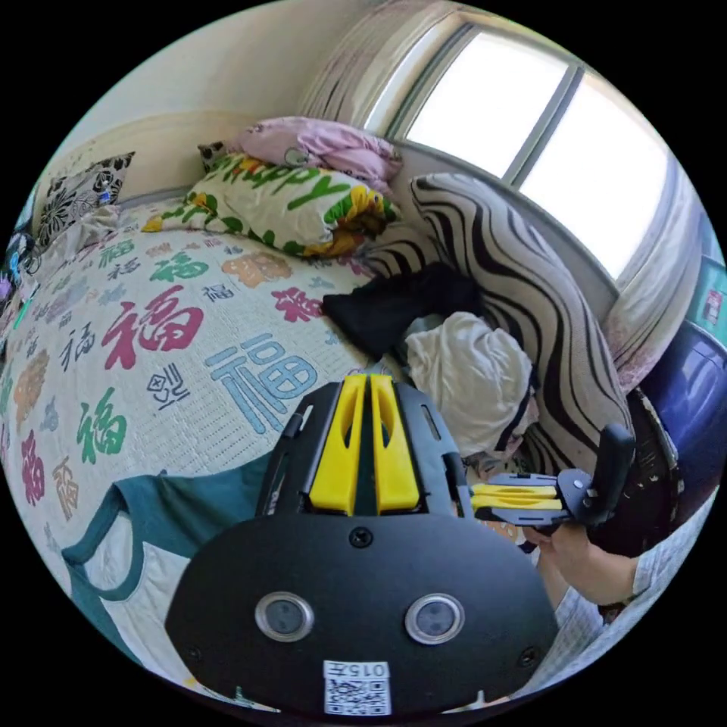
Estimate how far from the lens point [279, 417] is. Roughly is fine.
27 centimetres
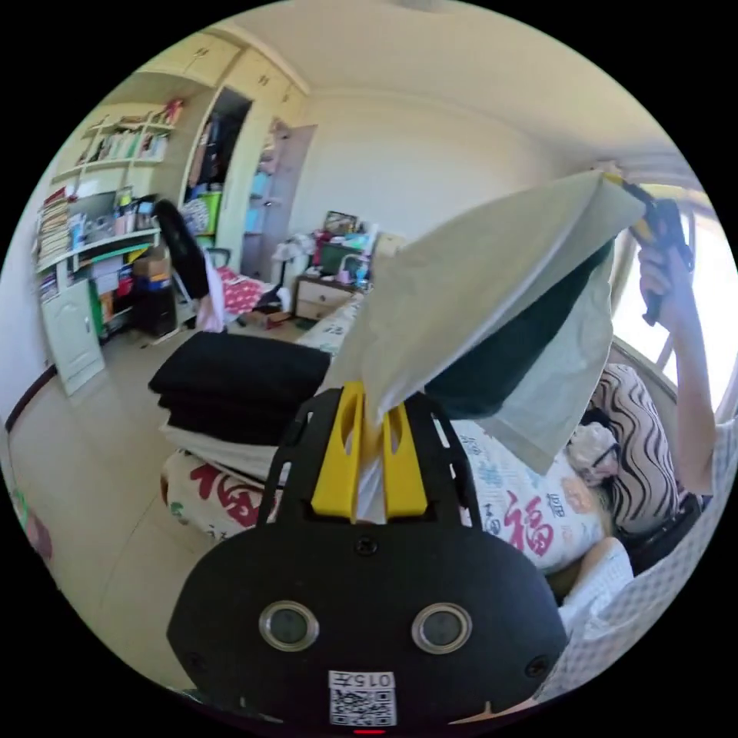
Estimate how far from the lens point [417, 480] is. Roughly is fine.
7 centimetres
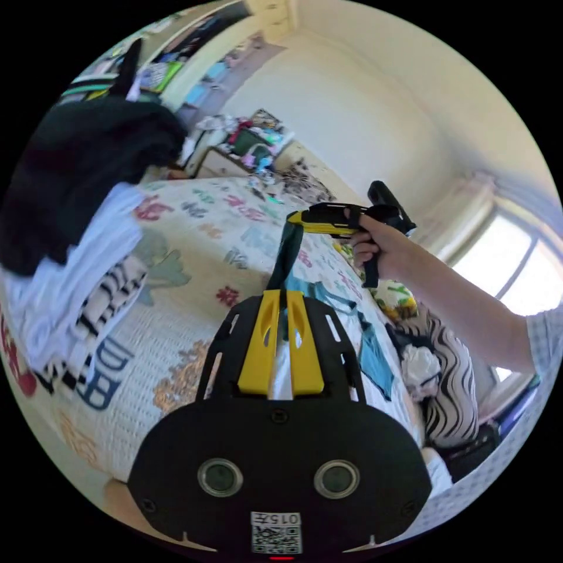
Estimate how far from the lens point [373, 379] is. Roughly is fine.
40 centimetres
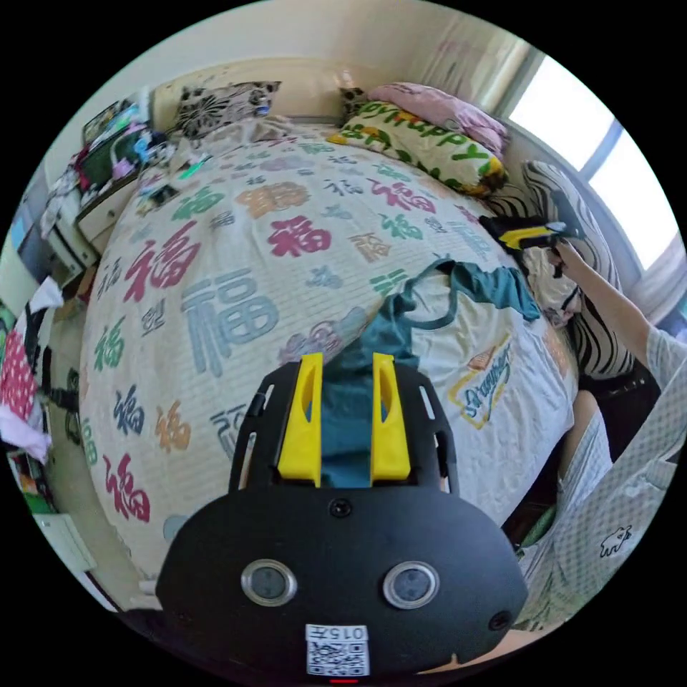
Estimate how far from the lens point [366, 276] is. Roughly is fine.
35 centimetres
